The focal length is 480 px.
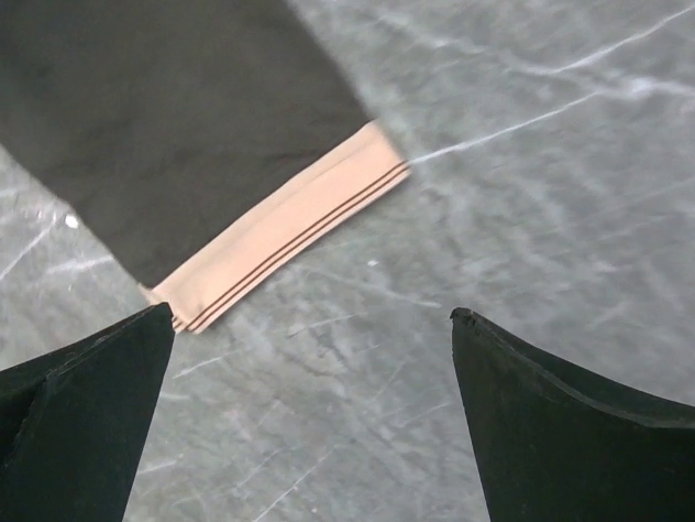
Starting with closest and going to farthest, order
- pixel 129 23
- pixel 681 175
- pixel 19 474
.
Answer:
pixel 19 474
pixel 129 23
pixel 681 175

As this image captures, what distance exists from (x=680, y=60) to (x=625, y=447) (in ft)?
0.98

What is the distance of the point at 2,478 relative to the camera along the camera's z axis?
0.07 m

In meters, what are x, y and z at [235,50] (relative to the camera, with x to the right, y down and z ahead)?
(-0.062, -0.117, 0.260)

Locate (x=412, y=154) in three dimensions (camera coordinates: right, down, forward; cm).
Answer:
(3.7, -6.0, 27.2)

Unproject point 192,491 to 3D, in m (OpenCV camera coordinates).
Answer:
(-0.092, 0.137, 0.280)

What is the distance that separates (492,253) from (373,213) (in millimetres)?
73

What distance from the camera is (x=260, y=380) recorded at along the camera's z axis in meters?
0.28

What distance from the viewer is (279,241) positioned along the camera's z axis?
0.873 feet

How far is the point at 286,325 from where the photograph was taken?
275 mm

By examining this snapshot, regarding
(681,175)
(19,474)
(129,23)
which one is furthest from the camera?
(681,175)

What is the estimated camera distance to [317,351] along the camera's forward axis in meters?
0.28

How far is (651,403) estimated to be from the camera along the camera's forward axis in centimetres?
8.0

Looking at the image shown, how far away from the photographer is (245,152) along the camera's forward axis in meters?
0.27

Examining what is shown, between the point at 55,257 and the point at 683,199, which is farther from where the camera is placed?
the point at 683,199

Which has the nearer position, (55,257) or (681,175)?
(55,257)

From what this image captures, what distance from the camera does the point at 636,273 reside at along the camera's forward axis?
28.7cm

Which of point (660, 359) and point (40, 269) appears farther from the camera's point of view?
point (660, 359)

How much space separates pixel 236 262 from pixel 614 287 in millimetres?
221

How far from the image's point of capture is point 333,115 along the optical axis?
266 millimetres

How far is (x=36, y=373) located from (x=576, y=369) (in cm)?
10.5

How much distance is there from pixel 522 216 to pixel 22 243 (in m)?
0.29

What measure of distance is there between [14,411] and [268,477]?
23.3 centimetres
